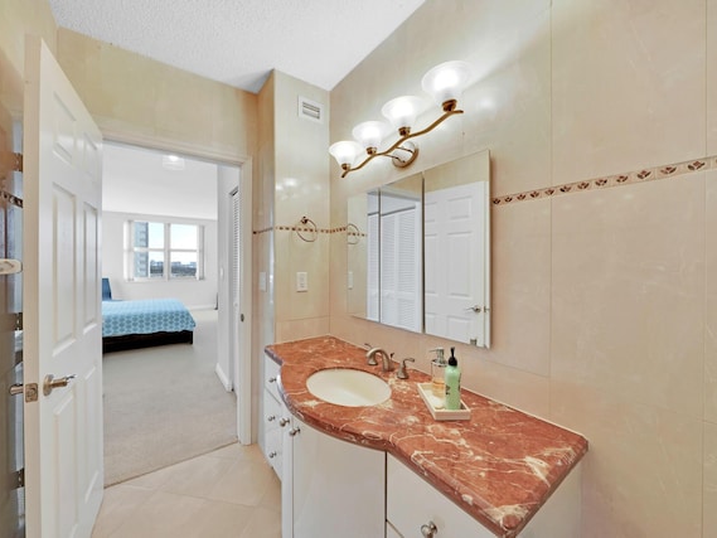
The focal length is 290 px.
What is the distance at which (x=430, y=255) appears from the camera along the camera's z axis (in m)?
1.38

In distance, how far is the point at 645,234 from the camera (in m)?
0.80

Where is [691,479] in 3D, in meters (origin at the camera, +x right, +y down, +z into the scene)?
(0.83, 0.53, 0.74)

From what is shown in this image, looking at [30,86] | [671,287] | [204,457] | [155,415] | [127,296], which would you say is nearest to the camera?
[671,287]

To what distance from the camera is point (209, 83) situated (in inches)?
77.1

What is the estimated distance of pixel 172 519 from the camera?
5.07 feet

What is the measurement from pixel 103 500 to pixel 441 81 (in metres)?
2.76

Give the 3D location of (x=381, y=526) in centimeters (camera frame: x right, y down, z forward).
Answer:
(7, 76, 86)

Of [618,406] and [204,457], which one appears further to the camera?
[204,457]

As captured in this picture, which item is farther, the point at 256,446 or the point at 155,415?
the point at 155,415

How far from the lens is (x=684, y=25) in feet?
2.46

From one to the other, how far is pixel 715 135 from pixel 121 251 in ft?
29.8

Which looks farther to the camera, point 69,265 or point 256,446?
point 256,446

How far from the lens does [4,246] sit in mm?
1050

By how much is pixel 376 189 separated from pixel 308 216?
56cm

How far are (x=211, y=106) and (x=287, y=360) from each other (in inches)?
69.4

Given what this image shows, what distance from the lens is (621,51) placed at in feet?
2.77

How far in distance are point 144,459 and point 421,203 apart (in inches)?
98.6

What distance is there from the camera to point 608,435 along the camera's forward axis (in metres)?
0.87

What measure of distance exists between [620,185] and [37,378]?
186 centimetres

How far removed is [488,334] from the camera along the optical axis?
1.14 meters

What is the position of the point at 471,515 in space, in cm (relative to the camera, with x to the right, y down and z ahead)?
(25, 55, 66)

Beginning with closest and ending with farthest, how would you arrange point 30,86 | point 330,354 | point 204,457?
point 30,86 → point 330,354 → point 204,457
